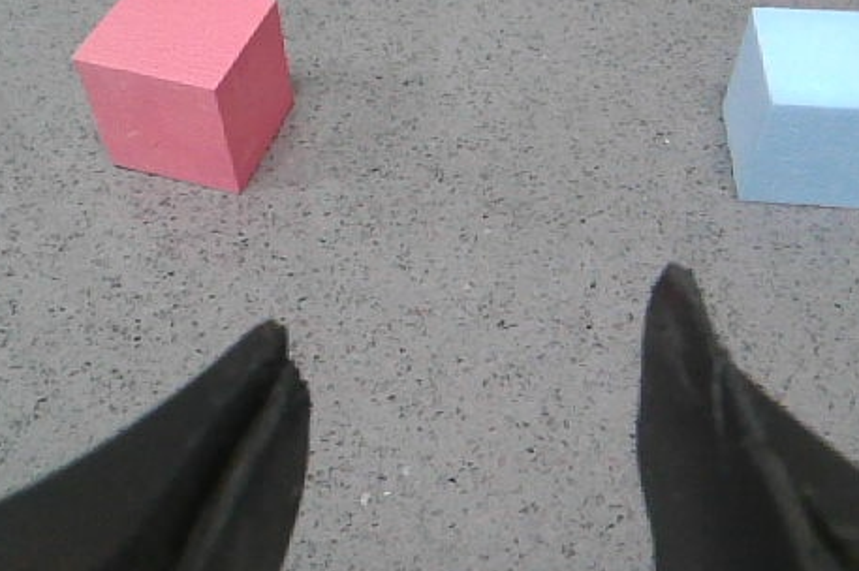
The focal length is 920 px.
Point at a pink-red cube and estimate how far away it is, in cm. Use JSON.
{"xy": [181, 66], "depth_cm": 35.6}
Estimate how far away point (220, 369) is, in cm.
9.8
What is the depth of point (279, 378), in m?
0.105
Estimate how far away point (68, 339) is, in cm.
34.5
